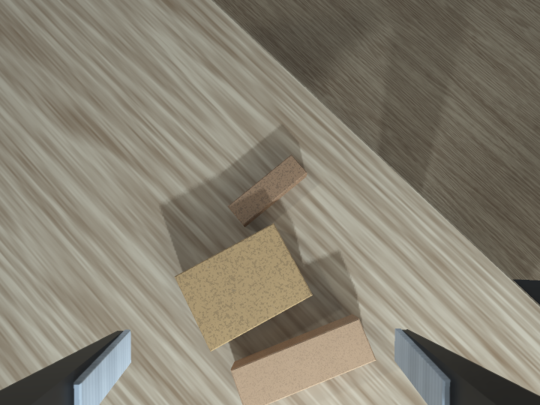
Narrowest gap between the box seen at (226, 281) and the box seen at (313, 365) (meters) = 0.02
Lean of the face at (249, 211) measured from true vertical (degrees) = 90
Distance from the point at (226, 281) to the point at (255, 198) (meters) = 0.07
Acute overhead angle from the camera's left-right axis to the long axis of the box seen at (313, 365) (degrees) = 21
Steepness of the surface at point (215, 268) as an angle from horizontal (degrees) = 0
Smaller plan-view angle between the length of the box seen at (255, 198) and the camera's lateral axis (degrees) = 40
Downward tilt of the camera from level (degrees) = 80
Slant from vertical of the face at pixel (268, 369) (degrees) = 90
